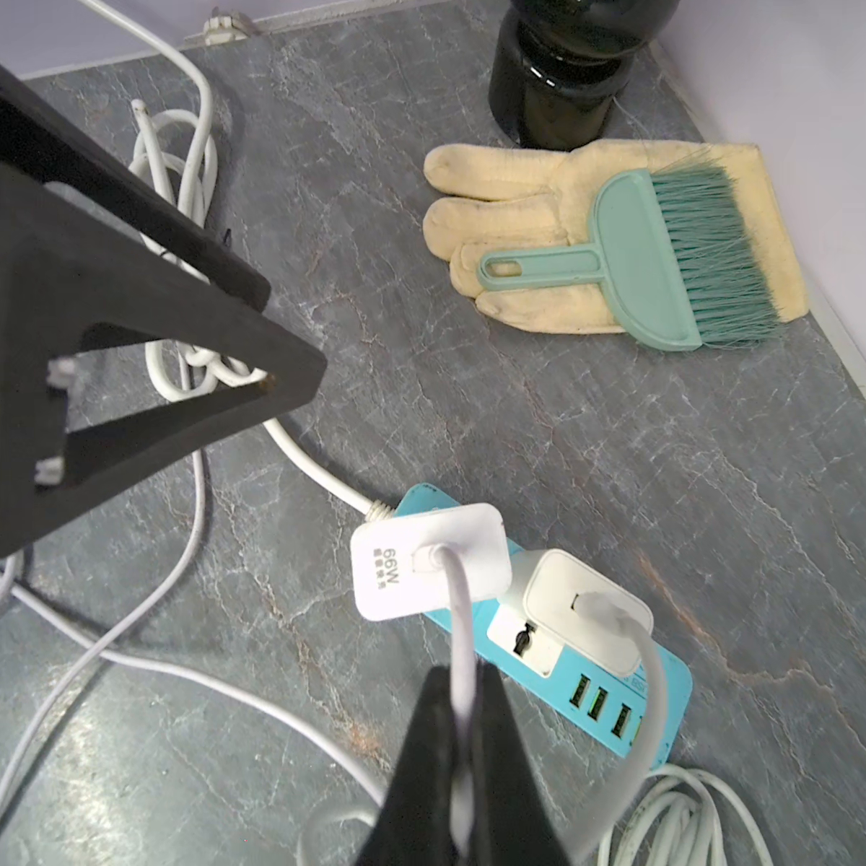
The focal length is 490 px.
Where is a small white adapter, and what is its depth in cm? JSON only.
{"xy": [399, 579], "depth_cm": 12.7}
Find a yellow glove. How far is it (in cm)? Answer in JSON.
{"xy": [529, 193], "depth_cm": 32.8}
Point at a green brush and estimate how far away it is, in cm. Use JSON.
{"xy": [668, 254], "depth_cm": 31.0}
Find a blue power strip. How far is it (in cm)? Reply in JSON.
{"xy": [601, 701], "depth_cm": 21.6}
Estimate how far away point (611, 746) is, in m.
0.22
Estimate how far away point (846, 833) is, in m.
0.24
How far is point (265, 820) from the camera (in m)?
0.21
